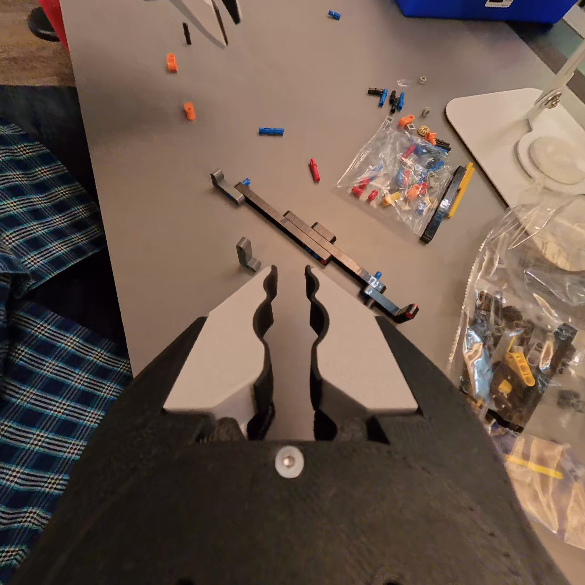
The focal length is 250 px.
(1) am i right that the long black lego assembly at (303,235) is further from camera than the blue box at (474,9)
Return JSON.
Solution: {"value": false}
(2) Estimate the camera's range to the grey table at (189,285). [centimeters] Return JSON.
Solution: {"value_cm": 18.3}
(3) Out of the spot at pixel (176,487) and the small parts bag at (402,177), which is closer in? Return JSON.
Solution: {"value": "spot at pixel (176,487)"}
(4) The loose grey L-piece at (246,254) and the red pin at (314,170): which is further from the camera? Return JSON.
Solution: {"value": "red pin"}
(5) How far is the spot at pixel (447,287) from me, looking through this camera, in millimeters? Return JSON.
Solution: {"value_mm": 208}
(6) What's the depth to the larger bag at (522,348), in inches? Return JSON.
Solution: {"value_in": 7.4}
